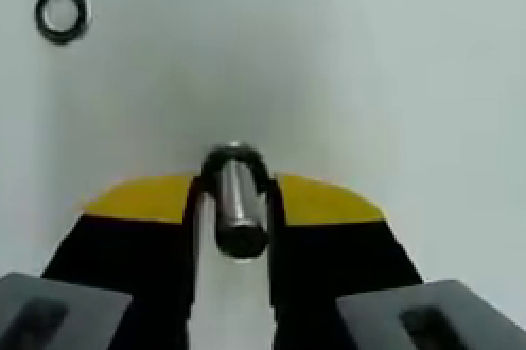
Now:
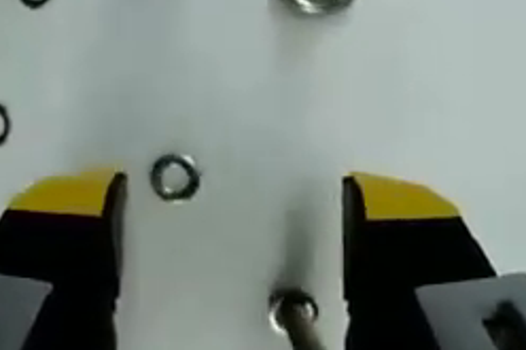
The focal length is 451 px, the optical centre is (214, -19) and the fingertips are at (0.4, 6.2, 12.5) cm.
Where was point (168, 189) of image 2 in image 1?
[55, 27]
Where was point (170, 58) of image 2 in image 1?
out of view
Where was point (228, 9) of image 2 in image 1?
out of view
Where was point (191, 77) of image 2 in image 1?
out of view
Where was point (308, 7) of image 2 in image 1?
out of view
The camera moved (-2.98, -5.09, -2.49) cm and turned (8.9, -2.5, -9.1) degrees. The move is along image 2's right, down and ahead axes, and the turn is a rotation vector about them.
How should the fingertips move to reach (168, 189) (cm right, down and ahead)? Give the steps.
Match in image 1: (55, 27)
Lens distortion: too large to triangulate
Estimated depth ≈ 16.0 cm
Right of the camera ≈ -1.8 cm
Down from the camera ≈ 8.0 cm
Offset = (right, down, depth) − fingertips = (-1.8, 8.0, 16.0) − (0.4, 6.2, 12.5) = (-2.2, 1.8, 3.5) cm
Would closing now pinch that exact spot? no
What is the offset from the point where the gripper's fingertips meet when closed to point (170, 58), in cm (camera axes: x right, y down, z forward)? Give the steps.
Match in image 1: out of view, so can't triangulate
Estimated depth ≈ 17.8 cm
Right of the camera = (x − centre x) × depth ÷ focal length = (170 − 214) × 17.8 ÷ 451 = -1.7 cm
Down from the camera = (y − centre y) × depth ÷ focal length = (58 − (-19)) × 17.8 ÷ 451 = 3.0 cm
Offset = (right, down, depth) − fingertips = (-1.7, 3.0, 17.8) − (0.4, 6.2, 12.5) = (-2.1, -3.2, 5.3) cm
Would closing now pinch that exact spot? no
